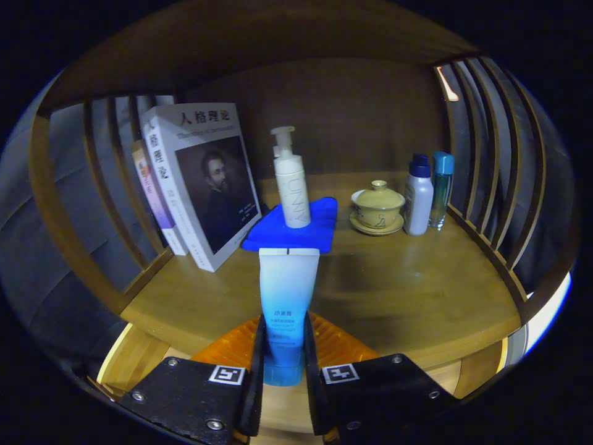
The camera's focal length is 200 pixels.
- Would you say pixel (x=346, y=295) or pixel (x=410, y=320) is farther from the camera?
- Looking at pixel (x=346, y=295) and pixel (x=410, y=320), the one further back is pixel (x=346, y=295).
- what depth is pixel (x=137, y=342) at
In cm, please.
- The z-distance from the camera to pixel (x=137, y=342) is 16.2 cm.
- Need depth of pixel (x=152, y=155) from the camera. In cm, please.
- Pixel (x=152, y=155) appears at a camera distance of 17.7 cm.
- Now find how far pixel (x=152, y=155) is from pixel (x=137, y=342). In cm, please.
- Measured in 3D, the distance from pixel (x=137, y=342) to pixel (x=152, y=155) is 28.7 cm.
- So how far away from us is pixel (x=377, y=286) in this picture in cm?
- The camera is separated from pixel (x=377, y=286) by 19.7 cm.
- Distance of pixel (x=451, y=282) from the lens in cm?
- The depth at pixel (x=451, y=282) is 17.4 cm.
